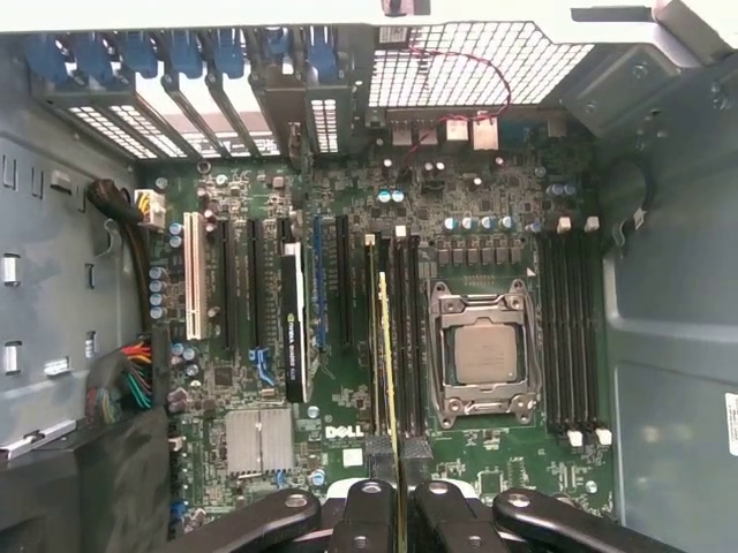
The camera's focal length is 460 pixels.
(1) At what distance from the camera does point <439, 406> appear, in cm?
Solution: approx. 32.0 cm
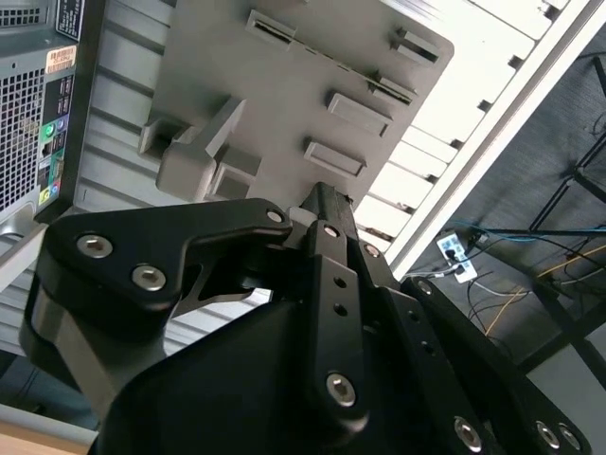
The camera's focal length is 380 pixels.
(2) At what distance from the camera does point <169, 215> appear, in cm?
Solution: approx. 9.4 cm
